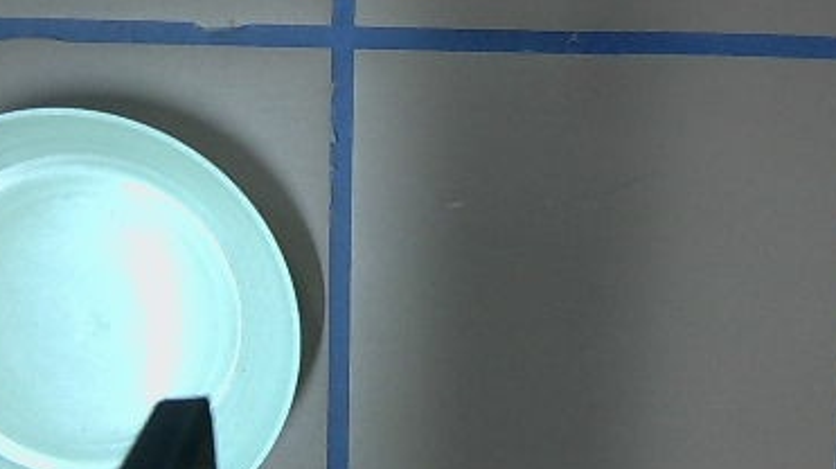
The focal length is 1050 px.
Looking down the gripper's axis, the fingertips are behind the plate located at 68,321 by 29 centimeters.
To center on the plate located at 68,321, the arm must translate left.
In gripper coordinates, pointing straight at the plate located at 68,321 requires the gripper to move down.
